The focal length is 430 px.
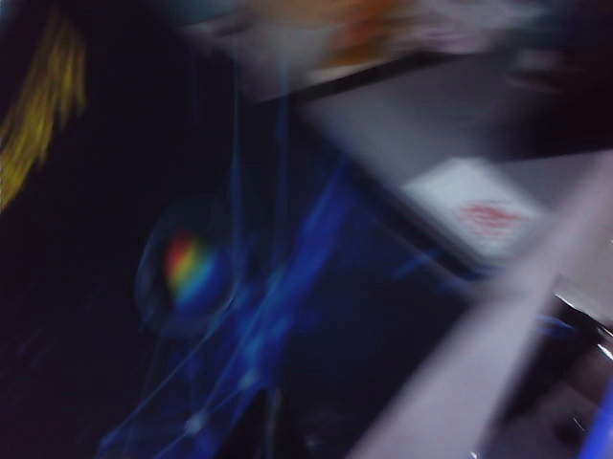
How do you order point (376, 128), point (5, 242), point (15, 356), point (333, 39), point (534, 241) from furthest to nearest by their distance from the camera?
point (333, 39) → point (376, 128) → point (534, 241) → point (5, 242) → point (15, 356)

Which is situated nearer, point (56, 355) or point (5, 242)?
point (56, 355)

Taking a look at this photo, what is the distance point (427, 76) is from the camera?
499mm

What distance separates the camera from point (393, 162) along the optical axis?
0.386m

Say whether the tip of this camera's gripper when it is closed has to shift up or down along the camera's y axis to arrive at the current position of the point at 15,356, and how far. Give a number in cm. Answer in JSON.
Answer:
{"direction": "down", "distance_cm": 2.2}

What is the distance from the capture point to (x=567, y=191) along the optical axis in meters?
0.410

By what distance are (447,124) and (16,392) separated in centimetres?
40.6

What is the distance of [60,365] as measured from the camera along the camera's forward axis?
0.686ft

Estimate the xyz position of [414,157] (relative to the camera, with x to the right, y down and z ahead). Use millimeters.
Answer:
(91, -67, 397)

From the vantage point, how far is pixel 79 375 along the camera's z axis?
208 millimetres

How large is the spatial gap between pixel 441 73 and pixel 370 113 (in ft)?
0.486

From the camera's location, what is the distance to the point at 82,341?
218mm

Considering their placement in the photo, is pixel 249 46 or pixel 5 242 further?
pixel 249 46

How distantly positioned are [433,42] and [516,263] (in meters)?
0.328

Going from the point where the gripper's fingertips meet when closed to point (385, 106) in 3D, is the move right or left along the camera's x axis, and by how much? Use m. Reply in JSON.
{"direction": "right", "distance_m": 0.080}

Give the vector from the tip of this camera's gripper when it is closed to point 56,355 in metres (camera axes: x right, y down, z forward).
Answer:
(-0.115, 0.022, 0.117)

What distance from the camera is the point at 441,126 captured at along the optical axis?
1.429 ft

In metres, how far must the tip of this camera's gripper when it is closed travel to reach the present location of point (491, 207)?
0.336

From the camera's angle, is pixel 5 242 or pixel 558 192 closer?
pixel 5 242

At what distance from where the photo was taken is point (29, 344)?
21.2 centimetres

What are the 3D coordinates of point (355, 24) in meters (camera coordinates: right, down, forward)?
(0.045, -0.227, 0.481)

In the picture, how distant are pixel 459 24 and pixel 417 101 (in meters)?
0.180

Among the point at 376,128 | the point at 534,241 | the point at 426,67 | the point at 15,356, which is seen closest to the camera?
the point at 15,356

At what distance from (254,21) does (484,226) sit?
279 mm

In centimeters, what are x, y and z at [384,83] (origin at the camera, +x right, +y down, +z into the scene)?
(7.4, -15.7, 46.4)

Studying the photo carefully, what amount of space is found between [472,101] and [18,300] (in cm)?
45.6

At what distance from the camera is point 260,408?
9.1cm
